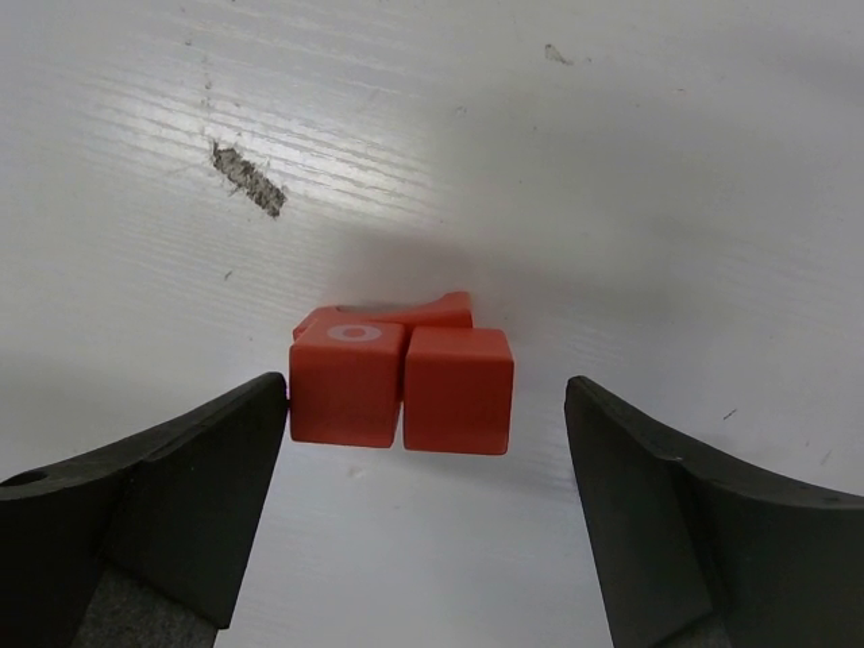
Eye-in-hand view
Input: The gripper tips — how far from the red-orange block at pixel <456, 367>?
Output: around 1.3 cm
